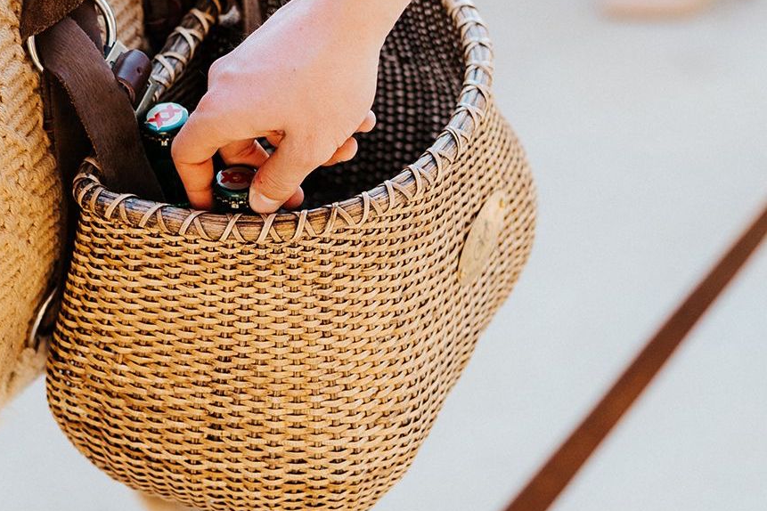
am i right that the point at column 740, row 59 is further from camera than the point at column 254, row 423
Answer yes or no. Yes
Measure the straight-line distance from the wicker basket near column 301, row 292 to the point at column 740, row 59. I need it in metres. 1.46
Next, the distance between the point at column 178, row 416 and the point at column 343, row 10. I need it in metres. 0.25
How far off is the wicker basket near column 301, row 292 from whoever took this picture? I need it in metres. 1.29
